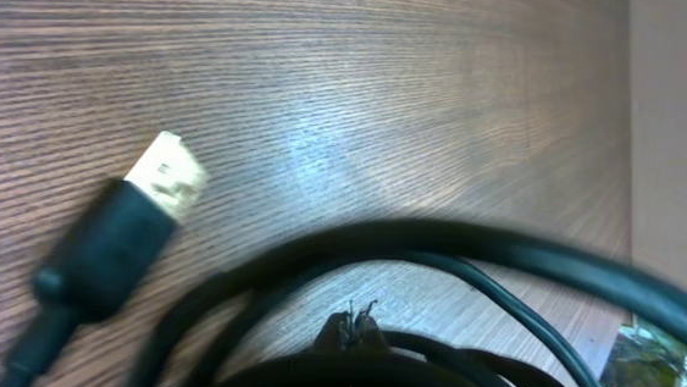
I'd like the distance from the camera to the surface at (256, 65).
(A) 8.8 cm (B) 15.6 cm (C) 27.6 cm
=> (B)
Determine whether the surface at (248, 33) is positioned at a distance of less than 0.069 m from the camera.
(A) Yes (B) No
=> (B)
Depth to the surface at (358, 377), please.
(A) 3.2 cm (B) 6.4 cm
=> (B)
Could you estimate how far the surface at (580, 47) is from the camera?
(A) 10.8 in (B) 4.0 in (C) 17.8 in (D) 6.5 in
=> (C)
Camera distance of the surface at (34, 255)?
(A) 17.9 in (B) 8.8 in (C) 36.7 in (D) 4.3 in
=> (D)
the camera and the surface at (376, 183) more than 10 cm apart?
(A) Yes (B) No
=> (A)
